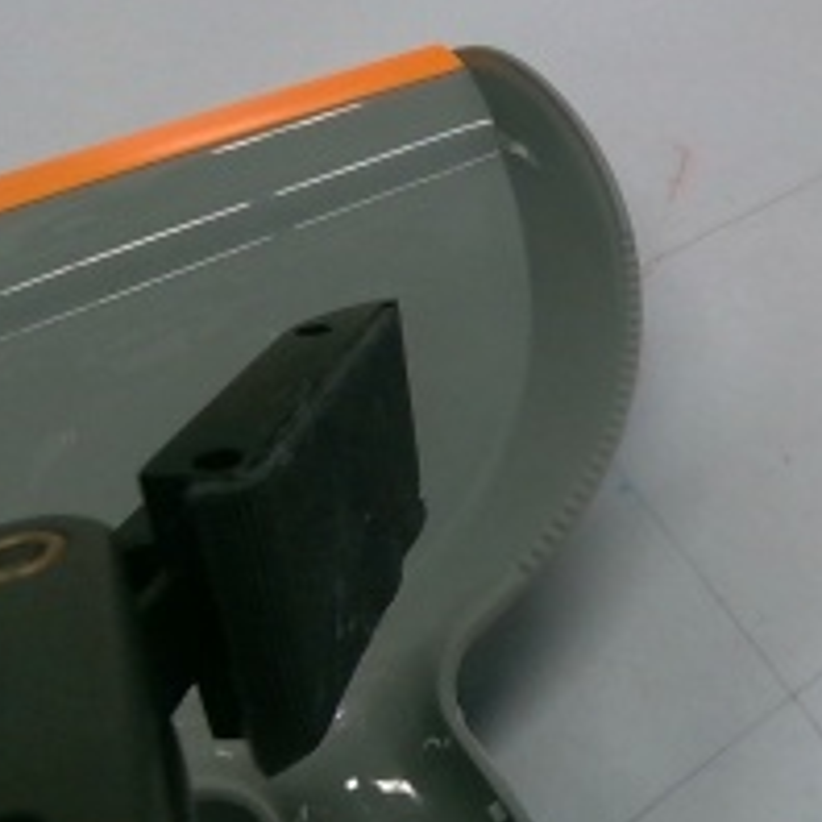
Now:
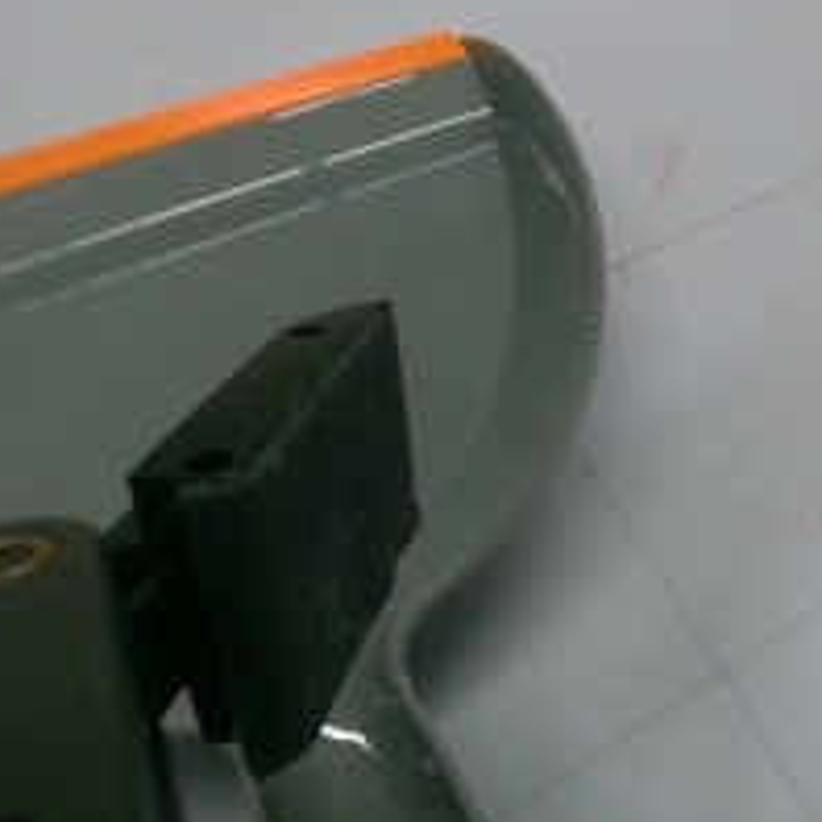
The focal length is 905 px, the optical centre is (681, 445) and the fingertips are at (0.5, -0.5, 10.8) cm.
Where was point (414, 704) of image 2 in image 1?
[468, 741]
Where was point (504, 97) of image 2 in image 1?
[508, 105]
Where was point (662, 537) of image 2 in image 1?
[711, 551]
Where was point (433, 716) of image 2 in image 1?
[491, 752]
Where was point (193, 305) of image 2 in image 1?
[185, 329]
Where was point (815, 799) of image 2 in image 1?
out of view
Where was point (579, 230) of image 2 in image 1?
[600, 232]
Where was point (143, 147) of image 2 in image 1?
[112, 172]
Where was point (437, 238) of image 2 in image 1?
[444, 251]
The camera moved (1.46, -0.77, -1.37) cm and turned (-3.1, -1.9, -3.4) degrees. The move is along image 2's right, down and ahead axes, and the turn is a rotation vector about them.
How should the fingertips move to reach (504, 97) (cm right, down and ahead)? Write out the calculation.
Same point in image 1: (508, 105)
Lens distortion: small
With the camera's turn undone = (508, 105) rotated by (3.1, 1.9, 3.4) degrees = (558, 41)
Parallax in y = 41 - 97 = -56 px
Pixels from centre = 41 - 445 = -404 px
Depth = (focal length * move down - pixels from centre * move ahead) / parallax = (905 * (-0.77) - (-404) * (-1.37)) / (-56) = (-696.85 - 553.48) / (-56) = -1250.33 / (-56) = 22.3 cm
Right of the camera = (x - centre x) * depth / focal length = (504 - 681) * 22.3 / 905 = -4.4 cm
Down from the camera = (y - centre y) * depth / focal length = (97 - 445) * 22.3 / 905 = -8.6 cm
Offset = (right, down, depth) - fingertips = (-4.4, -8.6, 22.3) - (0.5, -0.5, 10.8) = (-4.9, -8.1, 11.5) cm
Would the fingertips close on that exact spot? no
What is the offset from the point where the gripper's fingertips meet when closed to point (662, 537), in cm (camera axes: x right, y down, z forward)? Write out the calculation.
Same point in image 1: (711, 551)
Lens distortion: small
With the camera's turn undone = (711, 551) rotated by (3.1, 1.9, 3.4) degrees = (736, 504)
Parallax in x = 736 - 662 = 74 px
Pixels from centre = 736 - 681 = 55 px
Depth = (focal length * move right - pixels from centre * move ahead) / parallax = (905 * 1.46 - 55 * (-1.37)) / 74 = (1321.3 - (-75.35)) / 74 = 1396.65 / 74 = 18.9 cm
Right of the camera = (x - centre x) * depth / focal length = (662 - 681) * 18.9 / 905 = -0.4 cm
Down from the camera = (y - centre y) * depth / focal length = (537 - 445) * 18.9 / 905 = 1.9 cm
Offset = (right, down, depth) - fingertips = (-0.4, 1.9, 18.9) - (0.5, -0.5, 10.8) = (-0.9, 2.4, 8.1) cm
Would the fingertips close on that exact spot? no
